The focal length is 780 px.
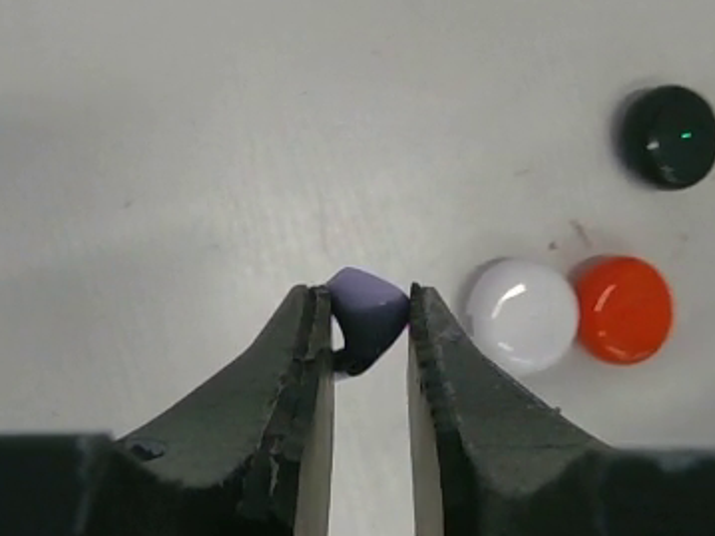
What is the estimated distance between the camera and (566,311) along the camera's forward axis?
1.105ft

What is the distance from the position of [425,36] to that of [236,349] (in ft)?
0.508

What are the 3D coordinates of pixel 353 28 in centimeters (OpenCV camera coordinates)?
(-0.2, -10.1, 32.4)

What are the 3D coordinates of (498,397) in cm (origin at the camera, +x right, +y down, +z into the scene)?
(1.7, 1.5, 9.2)

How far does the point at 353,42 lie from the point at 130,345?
15.3 centimetres

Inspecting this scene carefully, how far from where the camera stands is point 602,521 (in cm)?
3.3

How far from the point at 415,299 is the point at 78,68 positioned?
0.704ft

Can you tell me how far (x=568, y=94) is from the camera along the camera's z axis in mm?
354

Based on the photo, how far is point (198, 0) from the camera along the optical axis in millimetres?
306

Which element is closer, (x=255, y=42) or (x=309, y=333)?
(x=309, y=333)

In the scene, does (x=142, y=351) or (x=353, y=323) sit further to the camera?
(x=142, y=351)

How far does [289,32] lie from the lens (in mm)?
317

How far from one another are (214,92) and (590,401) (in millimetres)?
217

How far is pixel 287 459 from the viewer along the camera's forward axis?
0.074m

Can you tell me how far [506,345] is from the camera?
0.331 metres

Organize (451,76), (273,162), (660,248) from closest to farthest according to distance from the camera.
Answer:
1. (273,162)
2. (451,76)
3. (660,248)

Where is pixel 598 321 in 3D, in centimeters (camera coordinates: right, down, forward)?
(10.5, 2.3, 34.2)

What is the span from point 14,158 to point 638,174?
268mm

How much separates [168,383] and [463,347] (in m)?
0.221

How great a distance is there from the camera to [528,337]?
332 millimetres

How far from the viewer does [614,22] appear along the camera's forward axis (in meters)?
0.359

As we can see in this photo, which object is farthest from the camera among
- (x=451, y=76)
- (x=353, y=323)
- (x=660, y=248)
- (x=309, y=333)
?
(x=660, y=248)

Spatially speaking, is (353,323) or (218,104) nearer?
(353,323)
